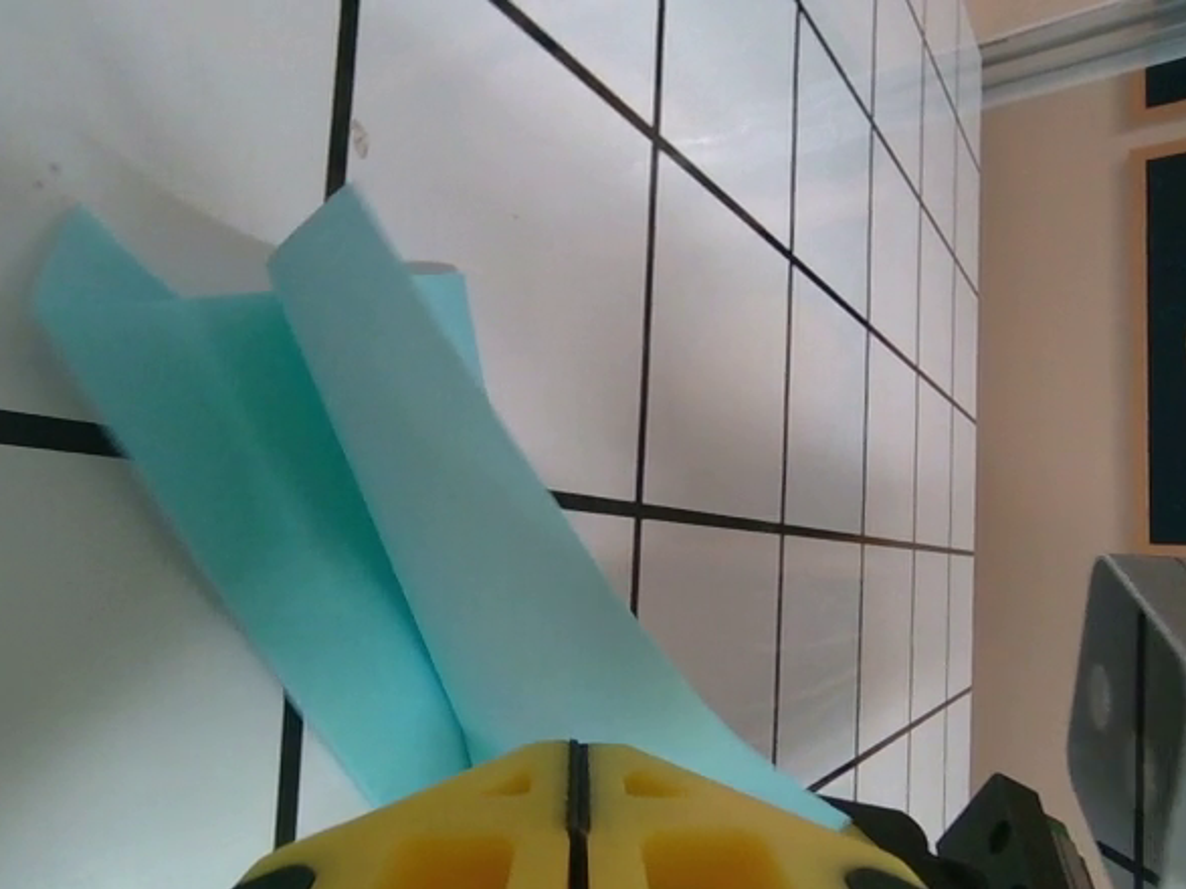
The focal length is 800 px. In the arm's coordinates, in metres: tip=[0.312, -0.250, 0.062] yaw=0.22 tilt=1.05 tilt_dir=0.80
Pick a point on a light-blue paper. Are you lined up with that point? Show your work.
Light-blue paper: at (310, 425)
Where the gripper would land, going straight down: (302, 718)
Error right in the picture ≈ -0.001 m
Error up in the picture ≈ 0.044 m
Picture right, in the arm's axes = (cos(yaw), sin(yaw)) = (cos(0.22), sin(0.22)) = (0.976, 0.218)
Picture up, in the arm's axes = (-sin(yaw), cos(yaw)) = (-0.218, 0.976)
Move = error right × picture right + error up × picture up = -0.001 × (0.976, 0.218) + 0.044 × (-0.218, 0.976) = (-0.011, 0.043) m
New position = tip + move = (0.312, -0.250) + (-0.011, 0.043) = (0.301, -0.207) m
Distance to move = √((-0.011)² + 0.043²) = 0.044 m
Lined up (within 0.02 m)? 0.044 ≥ 0.02, so no
